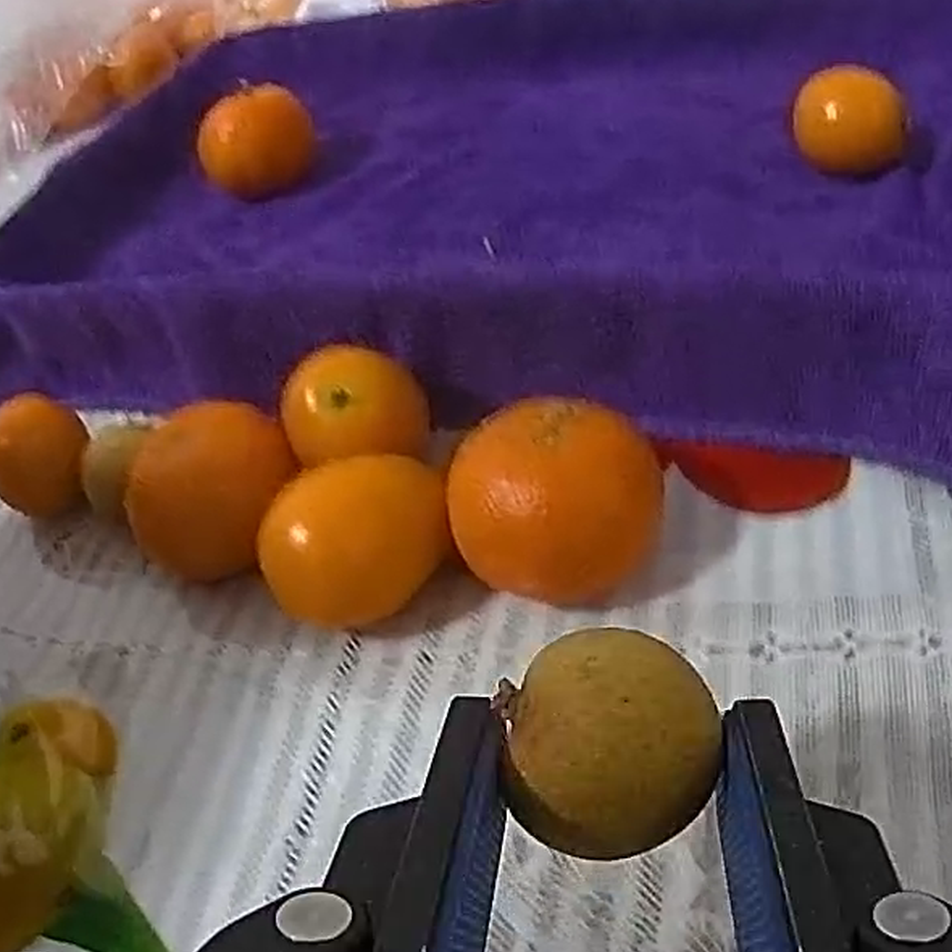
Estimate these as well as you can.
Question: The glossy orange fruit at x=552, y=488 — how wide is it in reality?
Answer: 1.6 inches

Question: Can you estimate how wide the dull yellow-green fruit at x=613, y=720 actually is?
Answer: 0.9 inches

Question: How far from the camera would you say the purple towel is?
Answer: 11.7 inches

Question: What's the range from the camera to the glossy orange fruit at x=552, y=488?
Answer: 7.0 inches

